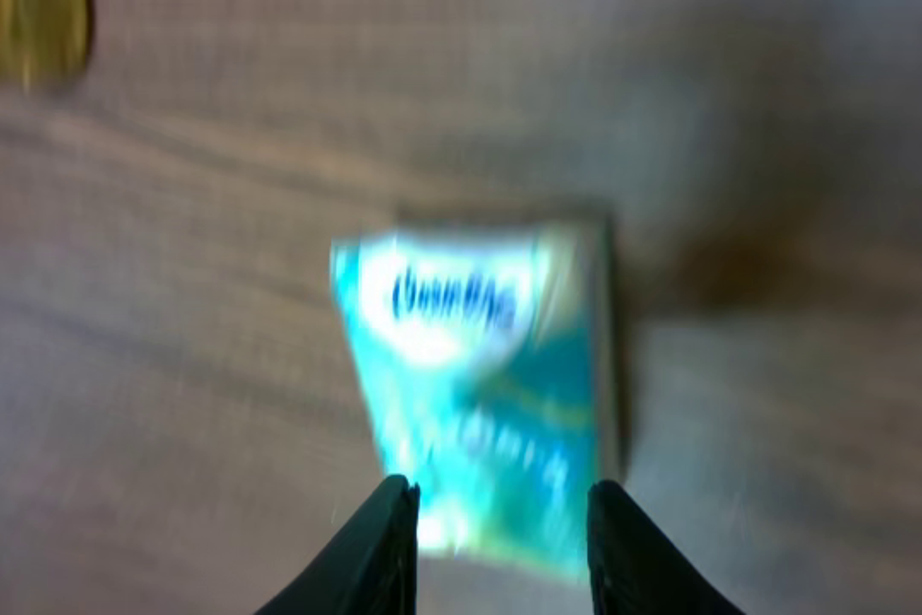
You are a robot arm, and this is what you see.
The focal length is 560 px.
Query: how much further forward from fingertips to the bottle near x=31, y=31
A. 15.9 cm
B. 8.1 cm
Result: B
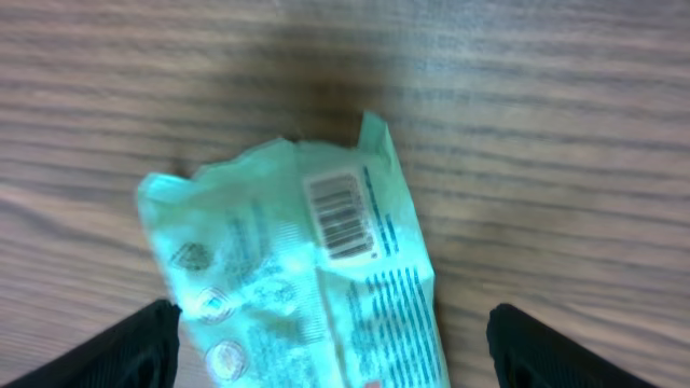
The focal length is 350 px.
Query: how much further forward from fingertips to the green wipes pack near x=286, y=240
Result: 1.4 cm
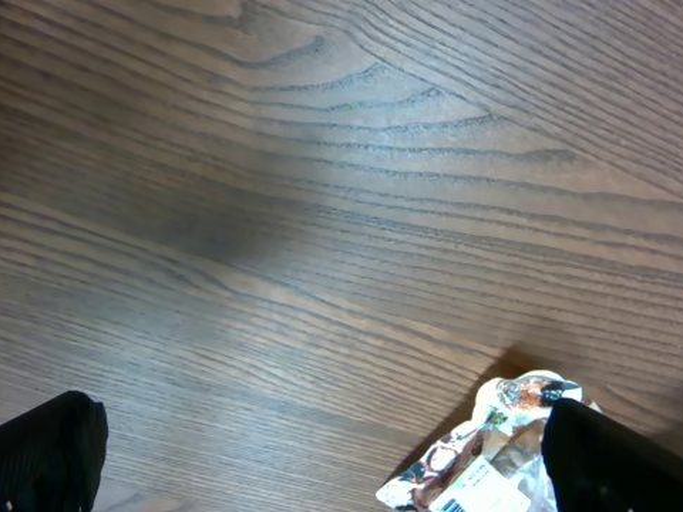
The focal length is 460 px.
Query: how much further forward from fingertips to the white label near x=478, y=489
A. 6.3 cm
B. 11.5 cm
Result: B
